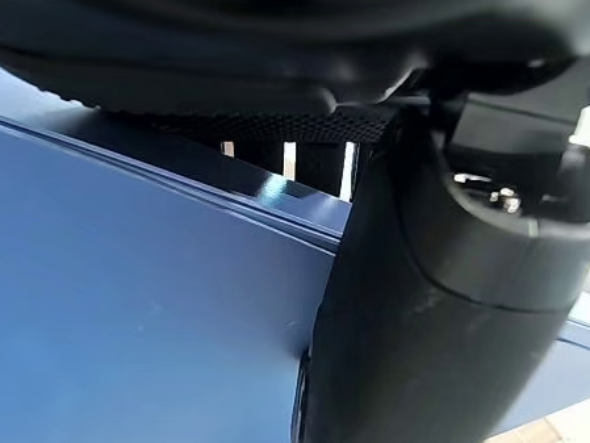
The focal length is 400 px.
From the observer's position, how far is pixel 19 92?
9.0 centimetres

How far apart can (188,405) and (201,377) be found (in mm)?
15

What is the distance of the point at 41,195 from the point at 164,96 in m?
0.05

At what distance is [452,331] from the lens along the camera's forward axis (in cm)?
6.4

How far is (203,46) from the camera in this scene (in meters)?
0.06

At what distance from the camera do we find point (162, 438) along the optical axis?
0.14m

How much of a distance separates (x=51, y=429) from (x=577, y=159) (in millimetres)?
157

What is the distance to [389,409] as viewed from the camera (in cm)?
7.8

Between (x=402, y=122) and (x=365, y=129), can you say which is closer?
(x=402, y=122)

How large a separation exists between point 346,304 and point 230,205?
3.4 centimetres

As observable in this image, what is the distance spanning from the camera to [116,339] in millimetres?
112

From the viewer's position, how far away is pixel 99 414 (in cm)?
12.8

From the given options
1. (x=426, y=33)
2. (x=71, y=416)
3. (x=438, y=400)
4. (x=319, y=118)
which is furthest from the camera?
(x=71, y=416)

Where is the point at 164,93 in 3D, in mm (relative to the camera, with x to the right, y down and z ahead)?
(-21, -20, 63)

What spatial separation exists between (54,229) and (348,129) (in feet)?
0.24

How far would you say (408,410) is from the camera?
7.7cm

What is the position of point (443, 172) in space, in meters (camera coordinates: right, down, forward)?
(0.021, -0.007, 0.055)

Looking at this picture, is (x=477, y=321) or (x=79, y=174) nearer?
(x=477, y=321)

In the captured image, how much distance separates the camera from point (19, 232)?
3.70 inches

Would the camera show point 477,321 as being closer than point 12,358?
Yes

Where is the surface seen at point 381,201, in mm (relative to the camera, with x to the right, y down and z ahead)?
(14, -3, 65)

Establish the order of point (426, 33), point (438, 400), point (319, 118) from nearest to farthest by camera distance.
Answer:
point (426, 33) → point (438, 400) → point (319, 118)
